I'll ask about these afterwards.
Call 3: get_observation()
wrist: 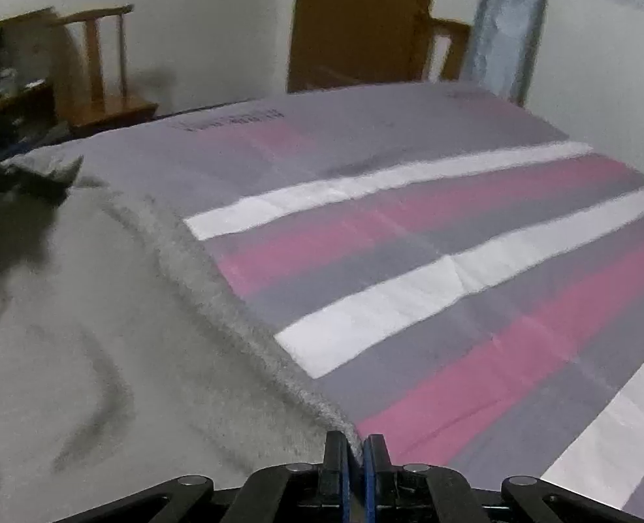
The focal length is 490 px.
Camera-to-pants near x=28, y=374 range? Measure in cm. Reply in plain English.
Somewhere near 28.1 cm.
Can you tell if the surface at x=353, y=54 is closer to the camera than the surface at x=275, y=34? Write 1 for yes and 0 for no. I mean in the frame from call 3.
1
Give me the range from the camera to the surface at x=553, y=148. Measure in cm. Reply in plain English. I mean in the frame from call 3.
About 81.3 cm.
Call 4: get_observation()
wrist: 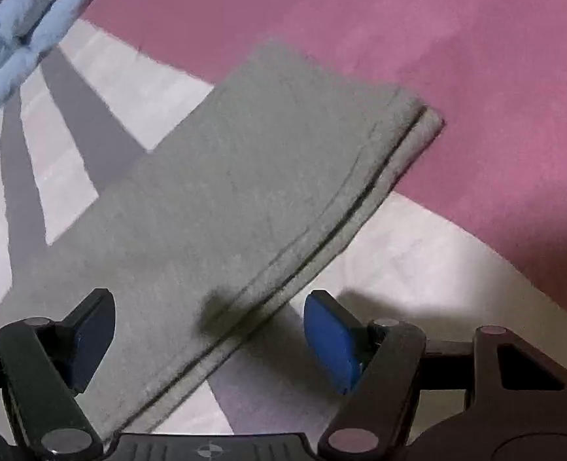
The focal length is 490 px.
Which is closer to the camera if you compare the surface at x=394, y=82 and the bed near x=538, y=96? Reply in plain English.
That's the bed near x=538, y=96.
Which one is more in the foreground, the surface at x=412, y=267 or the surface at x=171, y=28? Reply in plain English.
The surface at x=412, y=267.
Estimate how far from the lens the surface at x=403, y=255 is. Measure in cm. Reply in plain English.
Around 19.1 cm.
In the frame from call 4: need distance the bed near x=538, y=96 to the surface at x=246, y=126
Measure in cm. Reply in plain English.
16.9 cm
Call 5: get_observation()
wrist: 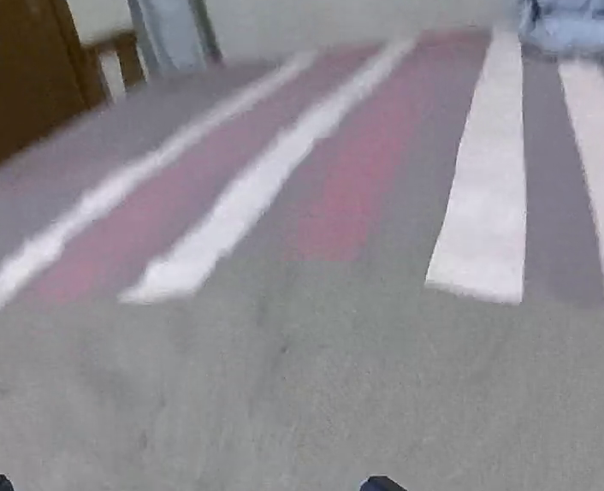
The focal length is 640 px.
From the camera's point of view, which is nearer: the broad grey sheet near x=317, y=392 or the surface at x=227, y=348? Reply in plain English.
The broad grey sheet near x=317, y=392 is closer.
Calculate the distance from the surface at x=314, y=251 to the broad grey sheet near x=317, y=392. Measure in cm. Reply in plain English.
roughly 15.0 cm
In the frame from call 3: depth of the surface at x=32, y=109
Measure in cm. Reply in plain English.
159.1 cm.
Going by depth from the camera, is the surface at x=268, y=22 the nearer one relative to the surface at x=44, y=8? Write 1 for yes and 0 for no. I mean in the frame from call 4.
1
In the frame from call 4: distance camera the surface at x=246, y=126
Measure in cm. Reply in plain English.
Roughly 28.9 cm.
